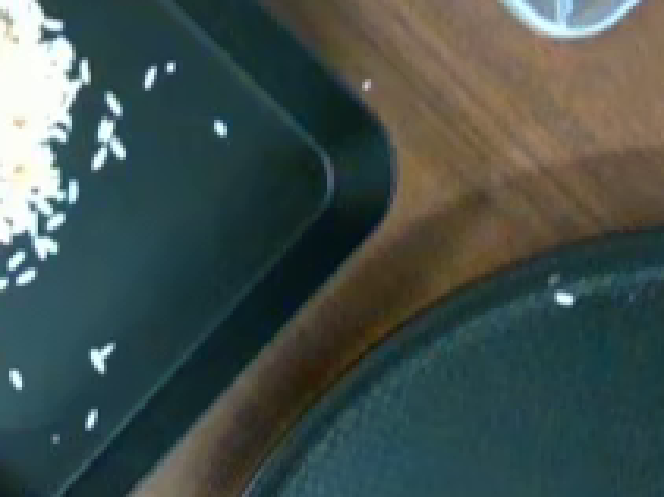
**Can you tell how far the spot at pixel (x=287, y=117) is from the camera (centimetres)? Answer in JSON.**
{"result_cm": 34.1}

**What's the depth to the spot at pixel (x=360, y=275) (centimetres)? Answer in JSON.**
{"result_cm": 34.9}

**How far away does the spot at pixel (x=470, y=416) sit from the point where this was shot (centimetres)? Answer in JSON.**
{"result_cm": 35.4}

